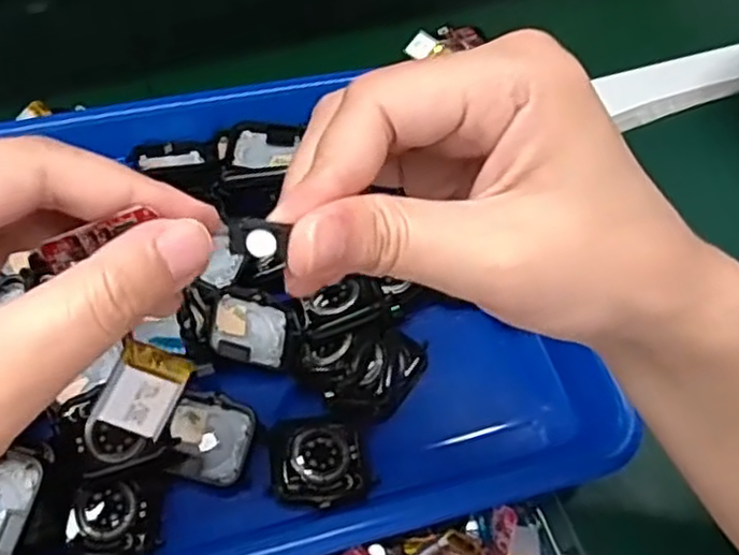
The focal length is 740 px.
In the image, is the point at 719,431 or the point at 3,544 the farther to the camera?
the point at 3,544

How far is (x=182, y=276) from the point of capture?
16.3 cm

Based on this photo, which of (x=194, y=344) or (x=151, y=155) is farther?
(x=151, y=155)

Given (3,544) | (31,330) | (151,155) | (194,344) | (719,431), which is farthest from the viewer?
(151,155)

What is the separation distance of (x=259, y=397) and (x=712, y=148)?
0.33 metres

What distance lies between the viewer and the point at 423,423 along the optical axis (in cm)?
36.2

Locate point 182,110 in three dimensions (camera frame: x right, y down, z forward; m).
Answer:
(-0.112, -0.099, 0.425)

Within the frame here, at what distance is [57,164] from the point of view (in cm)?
15.1

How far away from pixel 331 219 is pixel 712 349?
10.9cm

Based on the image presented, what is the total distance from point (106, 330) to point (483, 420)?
252 millimetres

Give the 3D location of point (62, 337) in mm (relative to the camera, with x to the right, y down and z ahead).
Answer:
(-60, 12, 142)

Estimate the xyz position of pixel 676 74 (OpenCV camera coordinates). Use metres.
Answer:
(0.205, -0.138, 0.513)

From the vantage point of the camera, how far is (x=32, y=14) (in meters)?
1.01

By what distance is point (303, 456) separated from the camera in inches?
13.09

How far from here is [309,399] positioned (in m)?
0.35

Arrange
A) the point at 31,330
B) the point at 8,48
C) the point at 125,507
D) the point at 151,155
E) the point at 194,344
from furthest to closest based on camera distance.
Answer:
1. the point at 8,48
2. the point at 151,155
3. the point at 194,344
4. the point at 125,507
5. the point at 31,330

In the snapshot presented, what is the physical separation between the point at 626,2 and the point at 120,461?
823 millimetres

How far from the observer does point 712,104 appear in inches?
19.00

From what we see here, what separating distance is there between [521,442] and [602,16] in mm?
705

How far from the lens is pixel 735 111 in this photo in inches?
18.92

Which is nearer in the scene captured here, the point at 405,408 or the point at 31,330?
the point at 31,330

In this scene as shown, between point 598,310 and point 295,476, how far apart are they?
184mm

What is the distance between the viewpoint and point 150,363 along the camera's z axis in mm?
179
